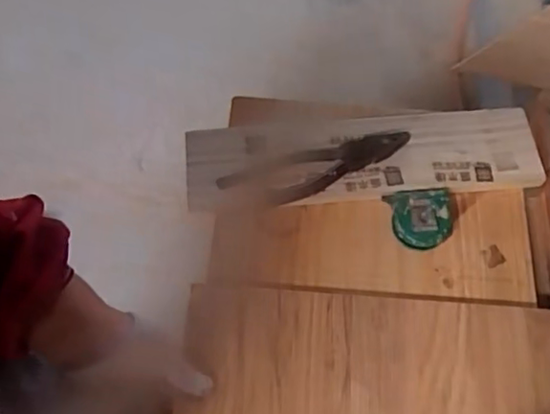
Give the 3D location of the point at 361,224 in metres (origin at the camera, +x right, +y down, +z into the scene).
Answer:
(0.087, 0.018, 0.578)

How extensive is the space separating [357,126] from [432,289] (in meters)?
0.185

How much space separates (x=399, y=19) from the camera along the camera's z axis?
153.8 cm

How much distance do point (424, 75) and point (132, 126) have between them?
0.778 meters

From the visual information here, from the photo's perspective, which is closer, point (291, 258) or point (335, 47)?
point (291, 258)

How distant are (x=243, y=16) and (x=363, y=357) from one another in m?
1.293

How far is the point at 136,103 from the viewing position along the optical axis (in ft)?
5.121

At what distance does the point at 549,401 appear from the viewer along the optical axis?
0.495 meters

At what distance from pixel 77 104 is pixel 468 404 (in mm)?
1320

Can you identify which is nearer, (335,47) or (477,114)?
(477,114)

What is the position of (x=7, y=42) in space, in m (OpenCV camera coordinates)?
(-0.709, -0.434, 1.518)

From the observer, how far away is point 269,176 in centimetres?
58.5

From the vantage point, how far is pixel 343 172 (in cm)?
57.7

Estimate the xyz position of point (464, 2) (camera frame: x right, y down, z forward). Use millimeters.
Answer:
(506, -545, 1525)

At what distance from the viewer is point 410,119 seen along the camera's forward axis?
0.606 metres

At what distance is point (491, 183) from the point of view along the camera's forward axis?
0.587 meters

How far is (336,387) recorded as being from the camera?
19.74 inches

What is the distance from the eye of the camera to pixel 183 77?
1.600 meters

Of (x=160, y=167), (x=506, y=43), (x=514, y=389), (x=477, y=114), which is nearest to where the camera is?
(x=514, y=389)

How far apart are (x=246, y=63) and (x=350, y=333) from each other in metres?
1.224

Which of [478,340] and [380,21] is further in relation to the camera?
[380,21]

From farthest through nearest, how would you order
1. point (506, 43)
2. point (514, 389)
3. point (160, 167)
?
point (160, 167) > point (506, 43) > point (514, 389)

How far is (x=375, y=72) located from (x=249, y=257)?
109.0cm
